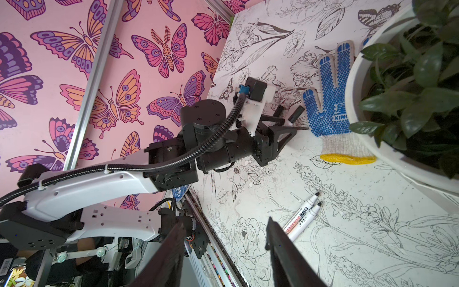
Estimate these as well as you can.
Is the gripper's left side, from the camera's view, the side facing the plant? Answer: no
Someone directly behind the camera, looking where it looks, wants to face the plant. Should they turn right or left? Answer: right
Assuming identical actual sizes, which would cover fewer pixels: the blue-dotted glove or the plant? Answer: the blue-dotted glove
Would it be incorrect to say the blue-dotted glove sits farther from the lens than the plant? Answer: no
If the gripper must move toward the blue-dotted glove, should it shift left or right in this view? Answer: right
